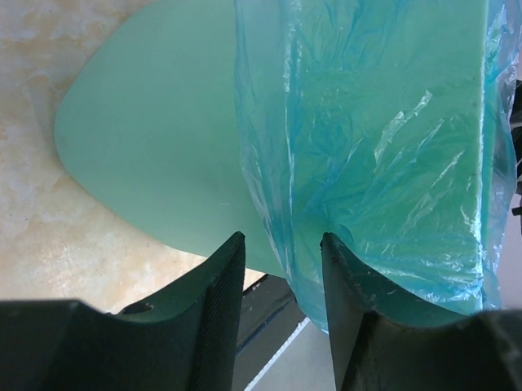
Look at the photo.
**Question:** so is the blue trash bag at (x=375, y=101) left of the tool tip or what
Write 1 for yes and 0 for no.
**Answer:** 0

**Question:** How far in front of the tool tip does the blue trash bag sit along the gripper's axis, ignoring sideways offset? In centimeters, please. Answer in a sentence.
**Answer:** Along the gripper's pointing direction, the blue trash bag lies ahead of the fingertips by 2.5 cm.

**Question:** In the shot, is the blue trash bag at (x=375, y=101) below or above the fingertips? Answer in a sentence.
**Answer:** In the shot, the blue trash bag at (x=375, y=101) is above the fingertips.

